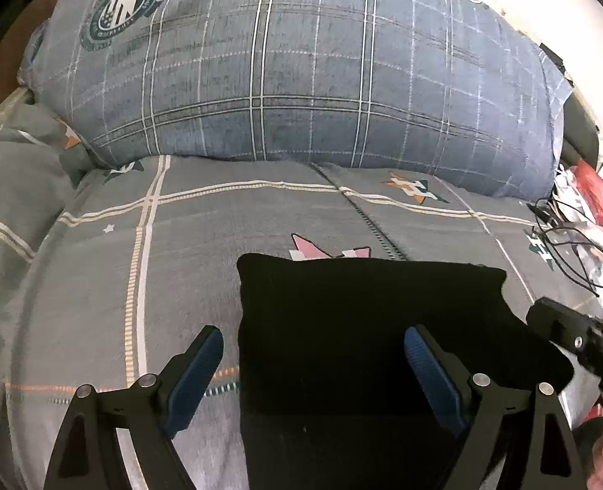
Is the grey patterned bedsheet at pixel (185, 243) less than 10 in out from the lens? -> Yep
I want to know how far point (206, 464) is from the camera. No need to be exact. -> ~10 cm
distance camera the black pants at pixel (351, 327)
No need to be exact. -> ~13 cm
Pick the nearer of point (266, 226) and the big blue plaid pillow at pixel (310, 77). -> Point (266, 226)
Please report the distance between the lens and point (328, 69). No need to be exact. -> ~30 cm
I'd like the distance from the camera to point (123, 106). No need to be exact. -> ~26 cm
